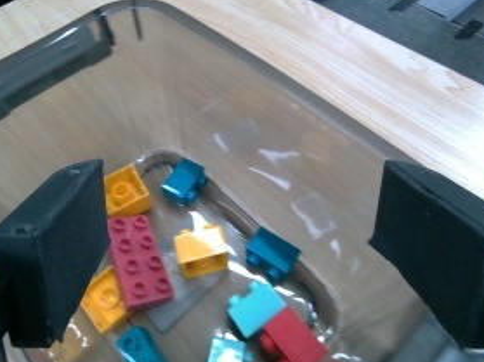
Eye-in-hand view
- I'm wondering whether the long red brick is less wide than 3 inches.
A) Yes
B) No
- A
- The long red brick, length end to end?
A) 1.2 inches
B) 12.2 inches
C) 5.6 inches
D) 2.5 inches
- D
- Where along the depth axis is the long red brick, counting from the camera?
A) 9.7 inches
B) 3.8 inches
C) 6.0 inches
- A
